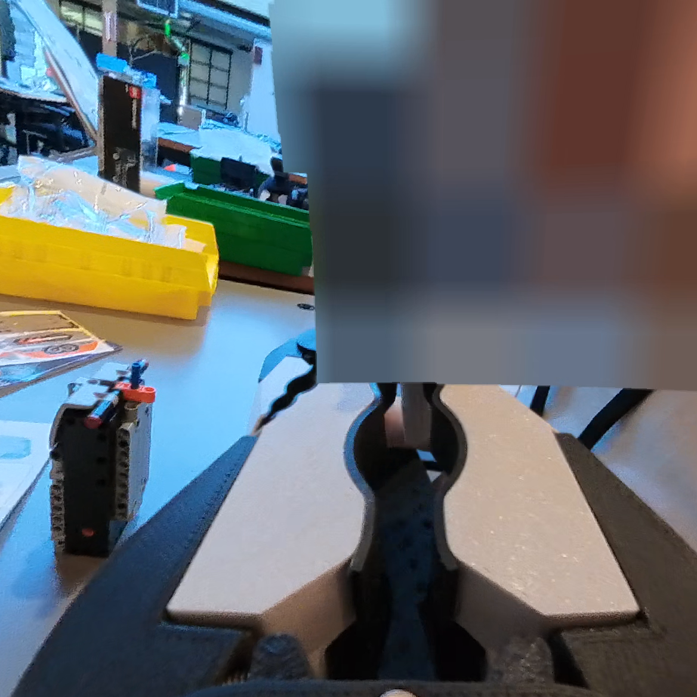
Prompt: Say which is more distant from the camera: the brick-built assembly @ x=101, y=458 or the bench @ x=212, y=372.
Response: The bench

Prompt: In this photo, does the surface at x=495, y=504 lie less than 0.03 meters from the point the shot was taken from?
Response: No

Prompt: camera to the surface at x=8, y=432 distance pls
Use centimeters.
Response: Approx. 42.8 centimeters

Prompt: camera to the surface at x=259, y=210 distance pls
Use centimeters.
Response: Approx. 112.8 centimeters

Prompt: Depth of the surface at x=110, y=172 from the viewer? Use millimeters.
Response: Approx. 1245 millimeters

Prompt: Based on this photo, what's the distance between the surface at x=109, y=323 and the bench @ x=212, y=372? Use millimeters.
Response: Approx. 169 millimeters

